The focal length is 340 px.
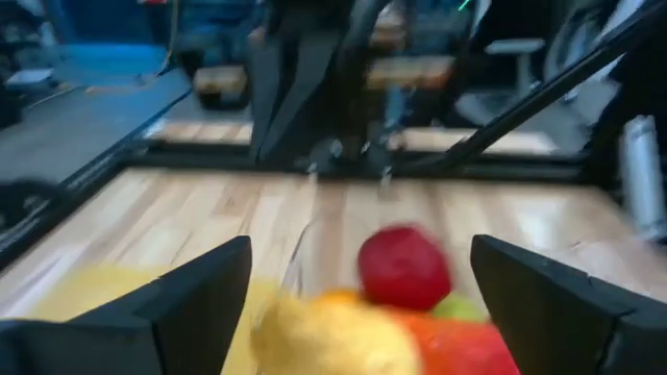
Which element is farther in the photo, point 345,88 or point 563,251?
point 563,251

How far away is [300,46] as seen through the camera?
185 mm

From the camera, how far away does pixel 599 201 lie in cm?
45.5

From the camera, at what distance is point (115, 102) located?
3314mm

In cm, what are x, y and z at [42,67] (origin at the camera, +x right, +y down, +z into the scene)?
(-332.2, -140.1, 378.1)

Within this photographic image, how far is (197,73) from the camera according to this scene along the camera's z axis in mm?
225

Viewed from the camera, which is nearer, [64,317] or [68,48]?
[64,317]

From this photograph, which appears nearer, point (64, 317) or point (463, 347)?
point (463, 347)

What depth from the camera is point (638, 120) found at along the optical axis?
0.421 meters

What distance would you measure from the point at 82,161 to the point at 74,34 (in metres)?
3.088

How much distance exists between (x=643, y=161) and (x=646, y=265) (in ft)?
0.451

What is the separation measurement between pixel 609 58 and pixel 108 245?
2.024 feet

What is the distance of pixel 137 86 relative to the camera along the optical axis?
3726mm

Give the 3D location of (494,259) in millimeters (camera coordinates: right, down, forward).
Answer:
(45, 19, 95)

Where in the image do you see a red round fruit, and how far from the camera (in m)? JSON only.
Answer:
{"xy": [405, 267], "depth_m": 0.211}

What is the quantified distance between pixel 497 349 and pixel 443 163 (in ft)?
1.161

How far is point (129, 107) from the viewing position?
3.209 meters

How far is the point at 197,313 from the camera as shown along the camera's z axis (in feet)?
0.236
